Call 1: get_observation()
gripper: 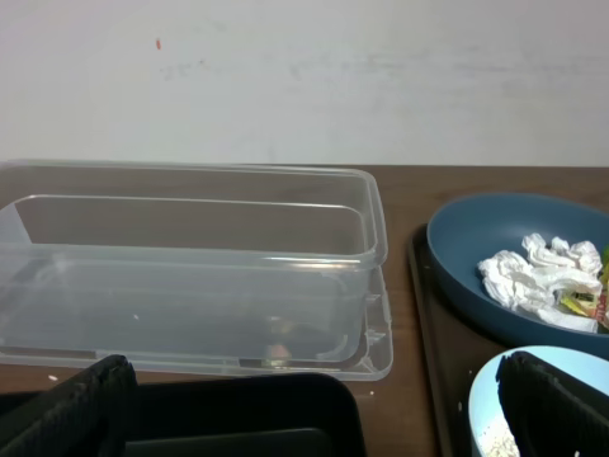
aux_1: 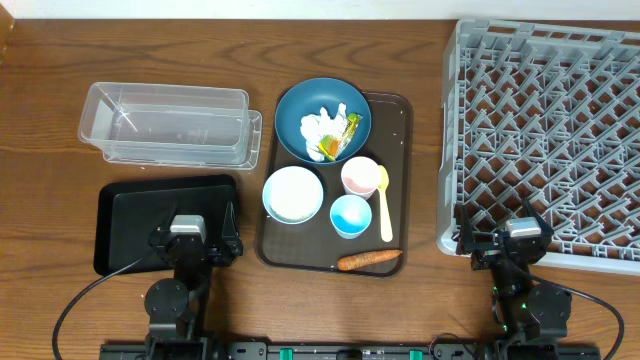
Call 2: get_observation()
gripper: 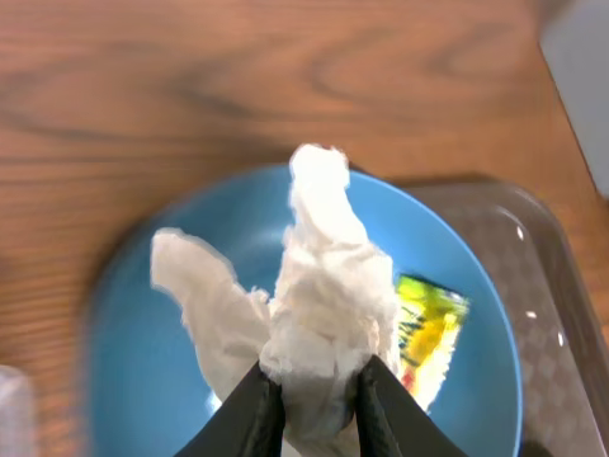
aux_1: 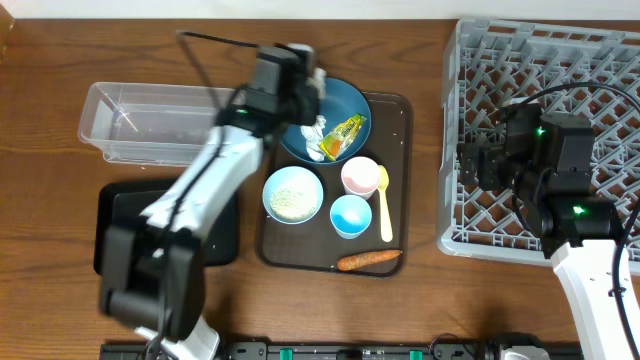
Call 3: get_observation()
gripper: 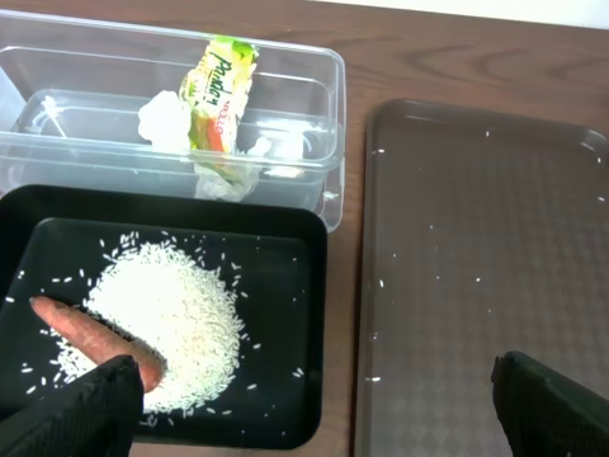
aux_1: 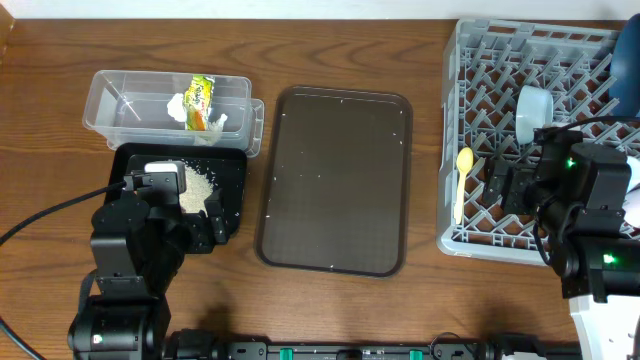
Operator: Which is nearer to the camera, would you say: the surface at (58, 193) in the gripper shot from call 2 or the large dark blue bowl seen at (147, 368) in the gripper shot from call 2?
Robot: The large dark blue bowl seen at (147, 368) in the gripper shot from call 2.
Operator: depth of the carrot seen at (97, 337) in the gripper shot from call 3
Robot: Approximately 12.3 inches.
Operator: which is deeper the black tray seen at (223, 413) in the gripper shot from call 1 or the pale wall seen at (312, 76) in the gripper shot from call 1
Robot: The pale wall.
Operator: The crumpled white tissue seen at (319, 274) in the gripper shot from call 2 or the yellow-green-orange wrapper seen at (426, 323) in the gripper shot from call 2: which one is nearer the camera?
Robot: The crumpled white tissue.
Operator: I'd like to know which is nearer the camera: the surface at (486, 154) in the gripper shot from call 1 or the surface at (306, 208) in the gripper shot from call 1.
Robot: The surface at (306, 208) in the gripper shot from call 1.
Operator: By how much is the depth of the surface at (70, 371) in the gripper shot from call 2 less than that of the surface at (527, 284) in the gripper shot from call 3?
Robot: 6.9 inches.
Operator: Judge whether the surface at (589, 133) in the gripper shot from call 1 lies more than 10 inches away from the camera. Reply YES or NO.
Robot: YES.
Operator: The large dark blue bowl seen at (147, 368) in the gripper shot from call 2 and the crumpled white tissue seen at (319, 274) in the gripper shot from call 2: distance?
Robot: Approximately 5.6 inches.
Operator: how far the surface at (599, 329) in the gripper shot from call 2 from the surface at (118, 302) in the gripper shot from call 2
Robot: Approximately 11.2 inches.
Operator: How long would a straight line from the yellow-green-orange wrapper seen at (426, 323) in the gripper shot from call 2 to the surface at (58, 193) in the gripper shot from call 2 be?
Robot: Approximately 8.8 inches.
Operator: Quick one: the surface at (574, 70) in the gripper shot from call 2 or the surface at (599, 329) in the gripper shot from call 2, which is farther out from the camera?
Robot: The surface at (574, 70) in the gripper shot from call 2.
